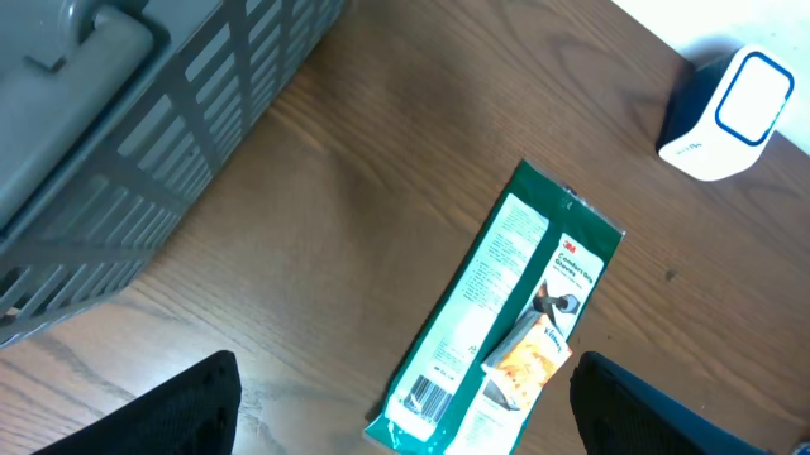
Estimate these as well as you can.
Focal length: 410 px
If the photo were rotated a quarter turn counterclockwise, would the package at (529, 272) end up nearer the top or bottom?
(1) top
(2) bottom
1
Moving the package at (529, 272) the least distance sideways to touch a side border, which border, left or right, would it touch?
(1) left
(2) right
2
